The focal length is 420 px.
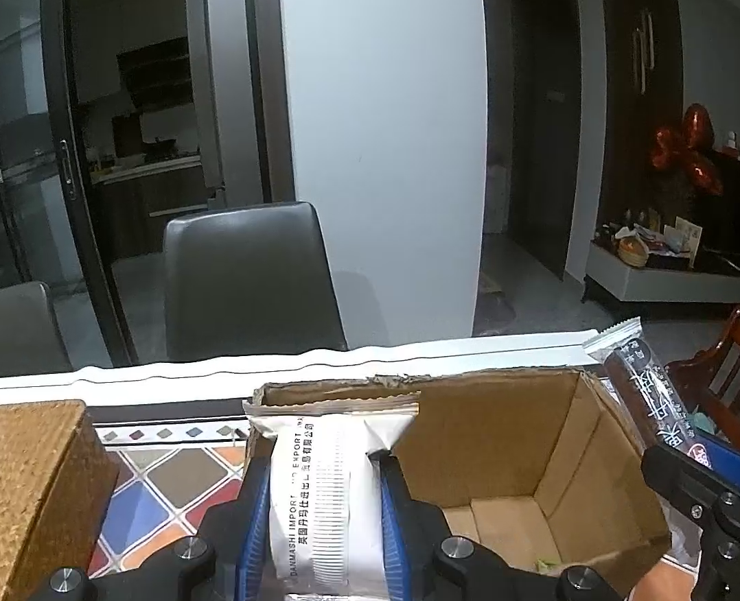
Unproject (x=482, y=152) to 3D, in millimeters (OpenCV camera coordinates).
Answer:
(359, -473, 1251)

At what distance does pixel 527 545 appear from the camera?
0.949 ft

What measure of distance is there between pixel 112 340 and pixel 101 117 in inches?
101.35

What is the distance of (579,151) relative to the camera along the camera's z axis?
7.634 ft

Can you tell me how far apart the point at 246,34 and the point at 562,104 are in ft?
7.34

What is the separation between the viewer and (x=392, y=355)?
567mm

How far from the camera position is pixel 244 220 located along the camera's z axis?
0.93 m

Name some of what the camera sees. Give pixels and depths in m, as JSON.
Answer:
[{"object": "white packet", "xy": [321, 500], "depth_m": 0.093}, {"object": "table", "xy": [163, 486], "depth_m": 0.352}]

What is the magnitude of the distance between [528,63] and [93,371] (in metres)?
3.43

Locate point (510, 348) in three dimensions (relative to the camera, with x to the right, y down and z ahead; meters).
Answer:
(0.204, 0.065, 0.587)

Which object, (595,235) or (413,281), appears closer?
(413,281)

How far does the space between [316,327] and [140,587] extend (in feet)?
3.04

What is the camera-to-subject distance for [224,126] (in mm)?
1283

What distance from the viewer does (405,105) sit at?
1.16m

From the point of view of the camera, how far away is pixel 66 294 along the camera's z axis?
4.509ft

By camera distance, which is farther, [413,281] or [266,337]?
[413,281]

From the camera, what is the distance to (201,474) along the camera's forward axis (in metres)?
0.37
